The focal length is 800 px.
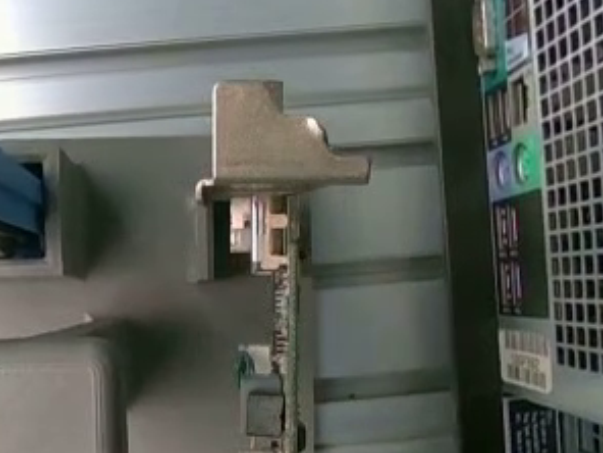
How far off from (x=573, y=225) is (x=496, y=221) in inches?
1.98

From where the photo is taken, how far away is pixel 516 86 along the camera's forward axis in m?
0.25

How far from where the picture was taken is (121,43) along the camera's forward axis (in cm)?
27.9

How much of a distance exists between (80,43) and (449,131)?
4.99 inches

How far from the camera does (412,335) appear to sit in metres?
0.28

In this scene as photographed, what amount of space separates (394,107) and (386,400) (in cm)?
10.2

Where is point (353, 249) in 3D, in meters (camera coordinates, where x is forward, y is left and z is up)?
(0.284, -0.018, -0.009)

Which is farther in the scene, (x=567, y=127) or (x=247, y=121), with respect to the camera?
(x=567, y=127)

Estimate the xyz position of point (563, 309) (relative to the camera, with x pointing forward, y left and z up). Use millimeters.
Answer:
(224, -70, -23)

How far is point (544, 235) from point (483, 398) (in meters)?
0.06

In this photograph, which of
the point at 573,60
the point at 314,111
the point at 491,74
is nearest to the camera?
the point at 573,60

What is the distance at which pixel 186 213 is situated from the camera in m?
0.27

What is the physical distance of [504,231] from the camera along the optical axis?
10.26 inches

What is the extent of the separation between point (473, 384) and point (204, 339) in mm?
91

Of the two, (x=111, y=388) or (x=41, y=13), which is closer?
(x=111, y=388)

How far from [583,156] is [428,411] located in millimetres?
111

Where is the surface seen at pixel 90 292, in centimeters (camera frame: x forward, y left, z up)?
(26.8, 7.2, -2.2)

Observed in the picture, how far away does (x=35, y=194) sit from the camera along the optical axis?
0.22 meters

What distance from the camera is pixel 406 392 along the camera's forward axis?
0.927 feet

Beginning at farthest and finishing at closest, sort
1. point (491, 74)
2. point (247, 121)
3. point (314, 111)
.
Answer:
point (314, 111)
point (491, 74)
point (247, 121)

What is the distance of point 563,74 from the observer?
220 mm

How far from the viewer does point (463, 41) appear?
0.27 m

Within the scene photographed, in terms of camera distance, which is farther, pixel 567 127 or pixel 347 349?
pixel 347 349
